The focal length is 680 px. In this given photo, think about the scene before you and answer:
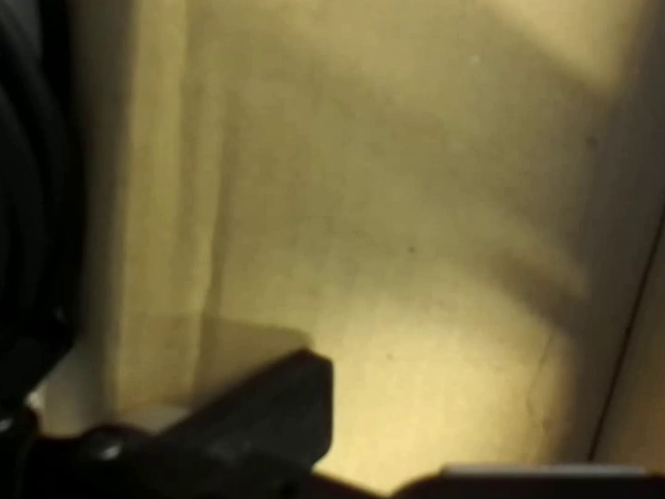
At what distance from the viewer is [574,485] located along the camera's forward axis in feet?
0.310

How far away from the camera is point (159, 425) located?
111mm

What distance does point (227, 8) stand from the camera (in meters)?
0.105

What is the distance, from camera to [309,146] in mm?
120

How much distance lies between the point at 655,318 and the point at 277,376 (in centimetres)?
10.2

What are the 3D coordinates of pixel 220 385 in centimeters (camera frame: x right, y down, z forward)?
(-1.9, 2.3, 11.3)

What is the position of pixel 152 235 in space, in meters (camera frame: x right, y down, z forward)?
(-0.029, -0.002, 0.110)

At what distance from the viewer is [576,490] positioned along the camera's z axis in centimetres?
9.4

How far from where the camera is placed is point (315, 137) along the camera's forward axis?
0.120 meters

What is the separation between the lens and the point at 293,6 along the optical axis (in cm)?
11.0

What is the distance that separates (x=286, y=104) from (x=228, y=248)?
2.7 cm

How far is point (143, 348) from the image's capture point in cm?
11.5

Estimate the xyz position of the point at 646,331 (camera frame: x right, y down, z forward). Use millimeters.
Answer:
(80, 21, 173)

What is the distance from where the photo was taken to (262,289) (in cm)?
12.5
